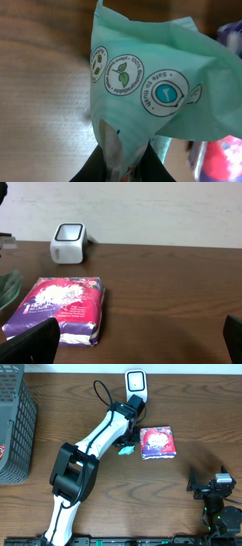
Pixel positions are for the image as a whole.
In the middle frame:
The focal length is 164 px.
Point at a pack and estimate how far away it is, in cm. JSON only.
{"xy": [60, 309], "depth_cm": 24.3}
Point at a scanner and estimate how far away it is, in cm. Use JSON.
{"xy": [70, 242], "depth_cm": 45.1}
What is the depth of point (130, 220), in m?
0.562
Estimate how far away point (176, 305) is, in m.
0.342
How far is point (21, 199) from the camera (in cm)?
53.4
